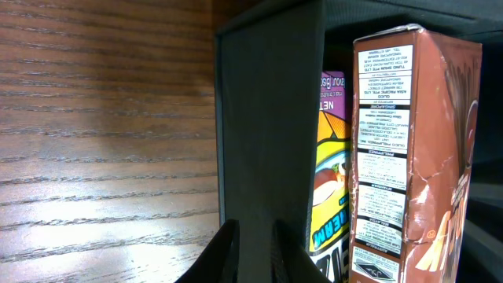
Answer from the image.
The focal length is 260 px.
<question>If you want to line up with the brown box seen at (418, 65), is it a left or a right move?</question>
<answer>My answer: right.</answer>
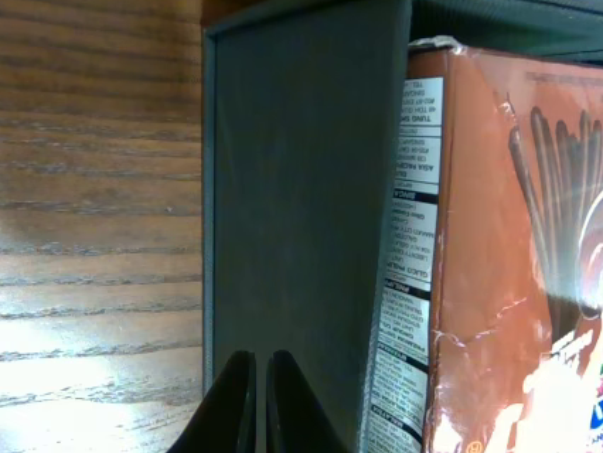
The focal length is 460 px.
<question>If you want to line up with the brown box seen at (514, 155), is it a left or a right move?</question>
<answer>My answer: right.</answer>
